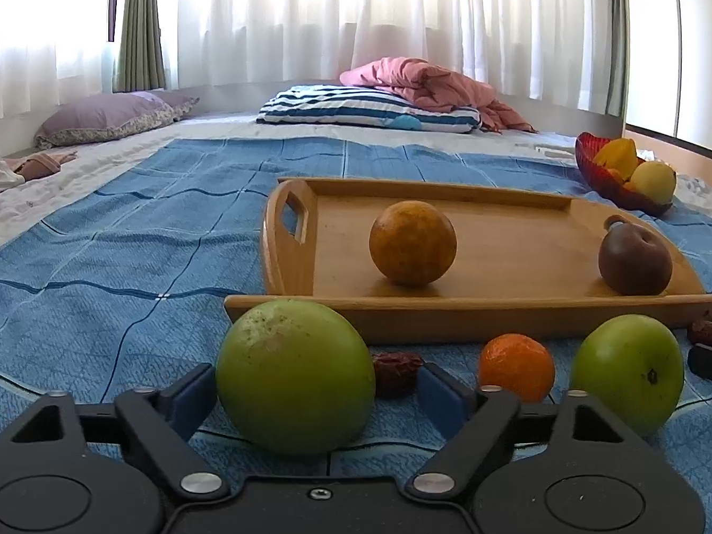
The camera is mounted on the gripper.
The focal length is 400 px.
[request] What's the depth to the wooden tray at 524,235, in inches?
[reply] 13.1 inches.
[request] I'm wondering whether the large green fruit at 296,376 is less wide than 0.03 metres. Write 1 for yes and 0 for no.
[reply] 0
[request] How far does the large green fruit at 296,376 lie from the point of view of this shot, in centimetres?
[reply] 12.3 centimetres.
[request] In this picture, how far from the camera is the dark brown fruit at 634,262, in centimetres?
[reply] 21.7 centimetres.
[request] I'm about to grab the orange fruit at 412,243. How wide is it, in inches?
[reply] 2.0 inches.
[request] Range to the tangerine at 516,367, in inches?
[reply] 5.8 inches.
